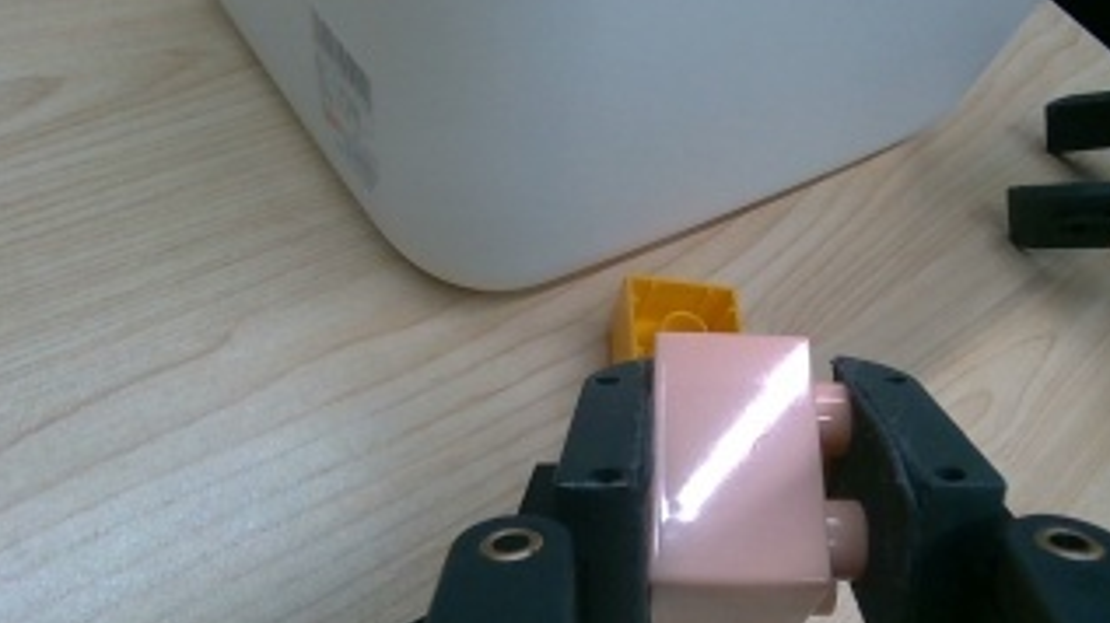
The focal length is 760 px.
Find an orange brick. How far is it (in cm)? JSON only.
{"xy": [681, 309], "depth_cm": 21.0}
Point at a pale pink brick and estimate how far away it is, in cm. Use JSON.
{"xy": [733, 488], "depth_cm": 9.1}
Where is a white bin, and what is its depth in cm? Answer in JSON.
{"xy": [628, 82], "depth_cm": 15.5}
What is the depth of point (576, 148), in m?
0.164
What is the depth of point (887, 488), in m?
0.083
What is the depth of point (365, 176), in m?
0.183
